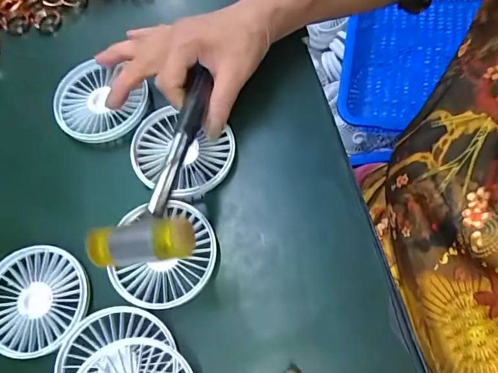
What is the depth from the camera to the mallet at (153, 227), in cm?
26.8
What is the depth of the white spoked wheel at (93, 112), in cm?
35.2
